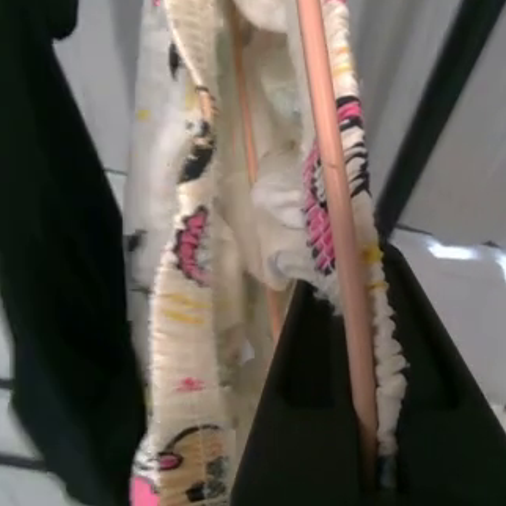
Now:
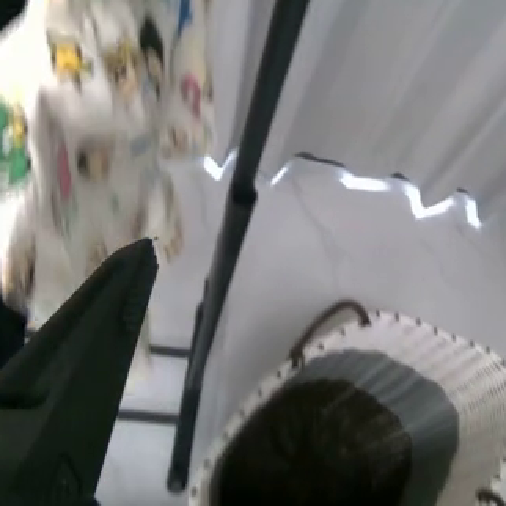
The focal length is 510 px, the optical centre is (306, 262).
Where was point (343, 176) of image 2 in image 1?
[432, 246]
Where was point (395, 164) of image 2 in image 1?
[487, 233]
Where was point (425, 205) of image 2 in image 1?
out of view
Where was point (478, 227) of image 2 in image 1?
out of view
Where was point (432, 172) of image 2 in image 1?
out of view
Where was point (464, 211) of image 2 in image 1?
out of view
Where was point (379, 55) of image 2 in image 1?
[473, 128]
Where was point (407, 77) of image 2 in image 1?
[503, 148]
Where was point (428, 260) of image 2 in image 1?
out of view
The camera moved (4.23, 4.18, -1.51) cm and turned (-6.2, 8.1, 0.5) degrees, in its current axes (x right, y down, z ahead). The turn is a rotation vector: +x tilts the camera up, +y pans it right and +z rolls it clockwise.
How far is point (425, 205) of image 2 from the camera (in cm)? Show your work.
Same point in image 1: out of view, so can't triangulate
Depth ≈ 150.0 cm
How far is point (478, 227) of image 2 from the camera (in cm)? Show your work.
Same point in image 1: out of view, so can't triangulate
Depth ≈ 152.4 cm
